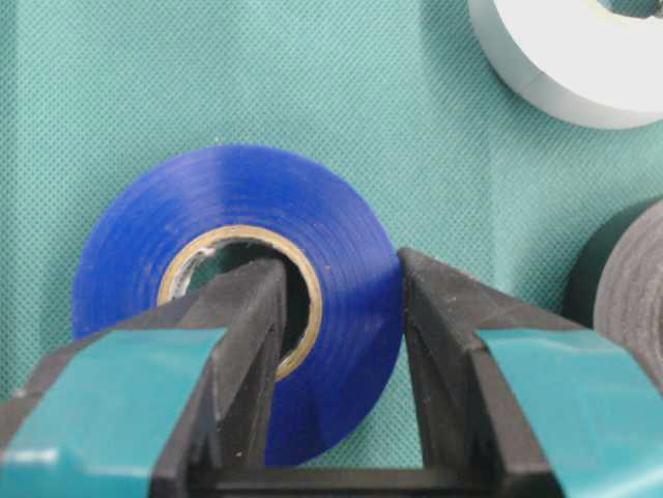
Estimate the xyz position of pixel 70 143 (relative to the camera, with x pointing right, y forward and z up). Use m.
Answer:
(-0.061, 0.162, 0.025)

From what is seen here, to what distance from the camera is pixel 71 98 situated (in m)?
0.16

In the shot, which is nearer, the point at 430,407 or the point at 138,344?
the point at 138,344

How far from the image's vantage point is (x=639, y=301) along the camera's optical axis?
151mm

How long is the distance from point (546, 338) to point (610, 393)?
0.057 ft

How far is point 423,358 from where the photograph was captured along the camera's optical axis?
139 mm

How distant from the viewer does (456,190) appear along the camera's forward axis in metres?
0.17

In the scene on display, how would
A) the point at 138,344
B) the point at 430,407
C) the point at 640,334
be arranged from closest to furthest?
1. the point at 138,344
2. the point at 430,407
3. the point at 640,334

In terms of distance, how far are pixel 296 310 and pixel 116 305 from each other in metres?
0.04

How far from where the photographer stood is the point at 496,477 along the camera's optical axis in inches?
3.01

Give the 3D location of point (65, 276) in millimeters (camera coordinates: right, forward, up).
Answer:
(-63, 162, -8)

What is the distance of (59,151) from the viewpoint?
0.16 metres

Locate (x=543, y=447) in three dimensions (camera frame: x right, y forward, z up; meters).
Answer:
(0.024, 0.072, -0.022)

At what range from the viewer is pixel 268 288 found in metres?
0.14

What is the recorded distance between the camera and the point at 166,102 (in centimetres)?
16.4

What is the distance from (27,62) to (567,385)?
14.4 cm

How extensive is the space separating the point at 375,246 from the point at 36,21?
101mm

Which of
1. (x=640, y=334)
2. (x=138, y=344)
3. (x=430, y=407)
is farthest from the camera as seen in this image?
(x=640, y=334)

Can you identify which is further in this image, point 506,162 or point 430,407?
point 506,162

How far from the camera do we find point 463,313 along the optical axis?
110 mm

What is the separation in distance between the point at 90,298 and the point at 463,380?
0.09 m
